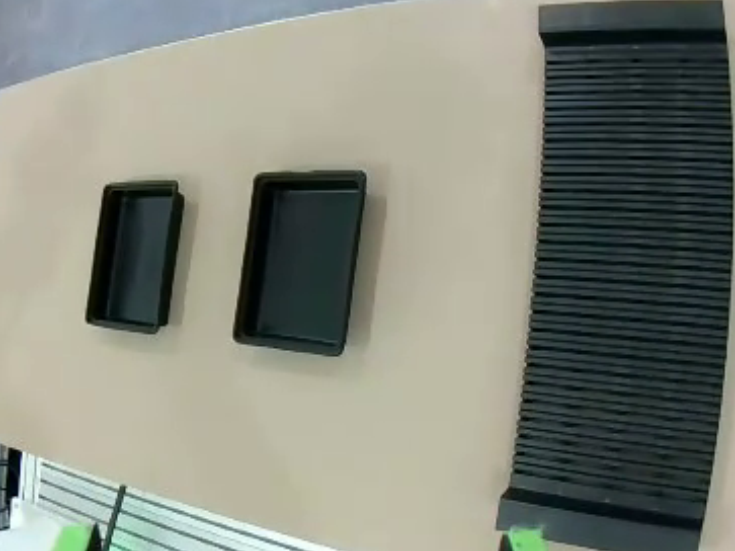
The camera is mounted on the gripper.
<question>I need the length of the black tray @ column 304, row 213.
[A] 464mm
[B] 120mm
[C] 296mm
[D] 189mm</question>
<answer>D</answer>
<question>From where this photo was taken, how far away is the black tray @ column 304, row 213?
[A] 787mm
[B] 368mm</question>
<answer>A</answer>
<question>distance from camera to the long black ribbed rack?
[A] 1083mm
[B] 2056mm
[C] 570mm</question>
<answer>C</answer>
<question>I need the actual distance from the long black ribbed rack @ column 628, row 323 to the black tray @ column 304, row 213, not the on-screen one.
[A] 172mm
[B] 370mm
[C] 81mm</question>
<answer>B</answer>
